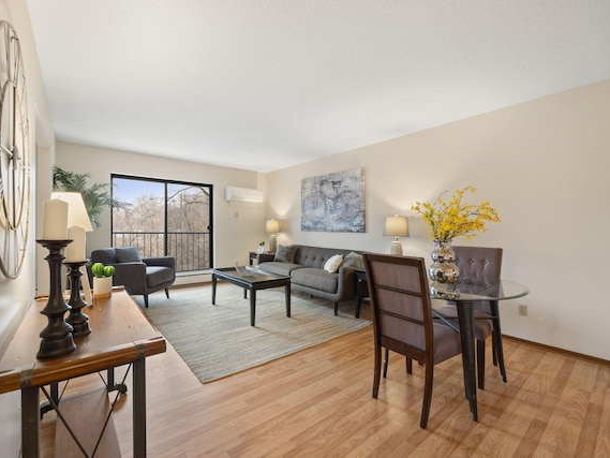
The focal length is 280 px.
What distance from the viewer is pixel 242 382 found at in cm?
206

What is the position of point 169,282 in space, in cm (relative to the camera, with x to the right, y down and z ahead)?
(-200, 79, 421)

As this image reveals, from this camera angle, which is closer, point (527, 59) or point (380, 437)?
point (380, 437)

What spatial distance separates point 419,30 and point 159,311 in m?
3.93

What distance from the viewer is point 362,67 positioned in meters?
2.24

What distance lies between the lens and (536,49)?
200 centimetres

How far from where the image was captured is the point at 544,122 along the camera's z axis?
8.83ft

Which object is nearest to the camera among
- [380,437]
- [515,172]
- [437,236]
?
[380,437]

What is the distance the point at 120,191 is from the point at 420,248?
4.83 m

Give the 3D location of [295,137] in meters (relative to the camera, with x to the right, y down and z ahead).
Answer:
(-0.13, -1.28, 3.98)

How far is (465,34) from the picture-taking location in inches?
73.0

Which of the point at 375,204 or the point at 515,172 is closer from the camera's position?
the point at 515,172

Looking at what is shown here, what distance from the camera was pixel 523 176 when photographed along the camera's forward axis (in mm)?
2806

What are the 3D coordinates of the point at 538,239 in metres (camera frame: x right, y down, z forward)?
(2.24, 0.10, 2.72)

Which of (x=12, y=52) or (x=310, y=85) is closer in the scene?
(x=12, y=52)

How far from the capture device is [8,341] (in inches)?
42.3

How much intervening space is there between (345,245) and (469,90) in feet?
8.84

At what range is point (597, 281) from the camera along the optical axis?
7.93 feet

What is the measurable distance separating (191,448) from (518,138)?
3659 millimetres

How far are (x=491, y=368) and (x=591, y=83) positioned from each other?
2.57 meters

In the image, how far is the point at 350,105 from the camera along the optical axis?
2.94m

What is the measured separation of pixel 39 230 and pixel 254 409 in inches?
97.2

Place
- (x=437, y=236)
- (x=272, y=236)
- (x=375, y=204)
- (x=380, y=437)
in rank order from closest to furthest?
(x=380, y=437)
(x=437, y=236)
(x=375, y=204)
(x=272, y=236)
